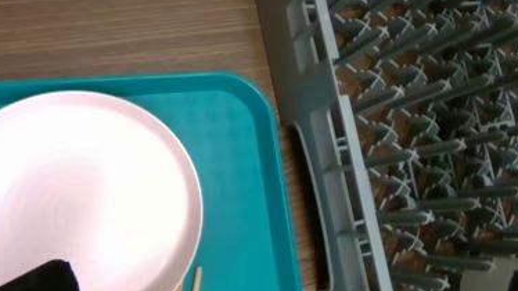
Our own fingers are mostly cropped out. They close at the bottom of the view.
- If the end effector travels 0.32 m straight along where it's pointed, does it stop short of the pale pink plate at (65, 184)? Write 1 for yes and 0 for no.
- 0
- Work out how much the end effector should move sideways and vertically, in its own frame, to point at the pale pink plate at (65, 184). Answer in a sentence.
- It's 0.174 m left and 0.120 m down.
